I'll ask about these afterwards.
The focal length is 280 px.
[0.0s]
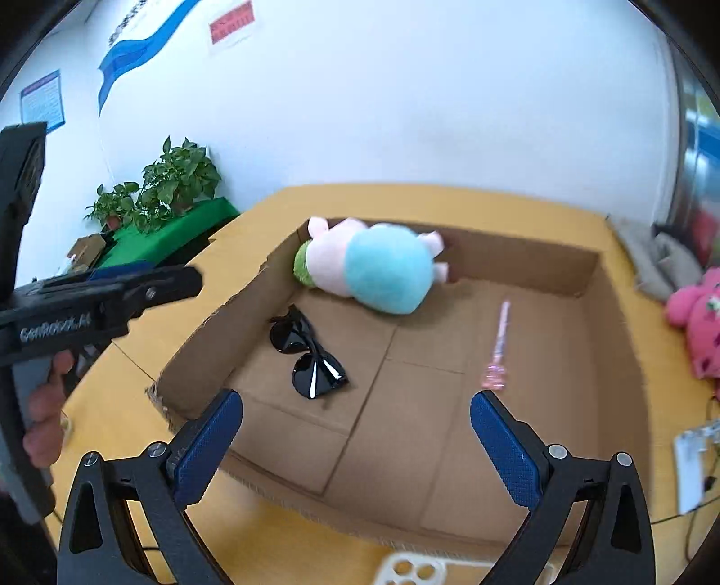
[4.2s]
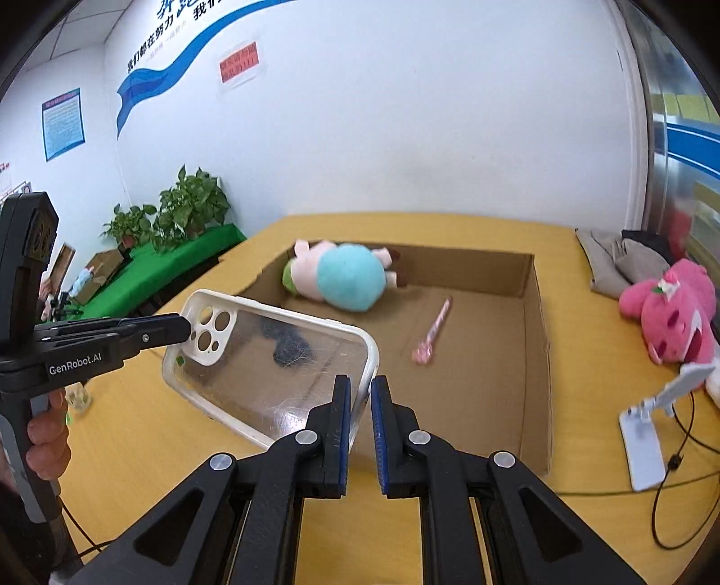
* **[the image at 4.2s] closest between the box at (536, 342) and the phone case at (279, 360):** The phone case.
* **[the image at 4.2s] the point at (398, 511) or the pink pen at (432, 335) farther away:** The pink pen at (432, 335).
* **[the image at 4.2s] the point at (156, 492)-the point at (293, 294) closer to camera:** The point at (156, 492).
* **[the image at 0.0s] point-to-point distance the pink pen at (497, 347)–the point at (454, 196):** 54.4 centimeters.
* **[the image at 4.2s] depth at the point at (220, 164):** 107.9 centimeters.
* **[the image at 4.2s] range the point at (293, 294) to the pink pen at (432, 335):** 28.8 centimeters.
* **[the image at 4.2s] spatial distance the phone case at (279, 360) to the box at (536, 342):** 28.6 centimeters.
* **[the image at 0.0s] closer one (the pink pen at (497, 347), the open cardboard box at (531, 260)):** The pink pen.
